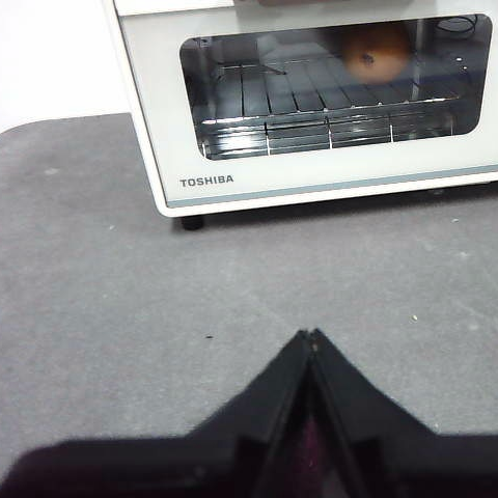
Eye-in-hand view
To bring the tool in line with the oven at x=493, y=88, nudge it right.
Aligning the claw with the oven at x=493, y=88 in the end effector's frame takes 142 mm right and 59 mm up.
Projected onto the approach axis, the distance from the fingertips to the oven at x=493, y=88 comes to 283 mm.
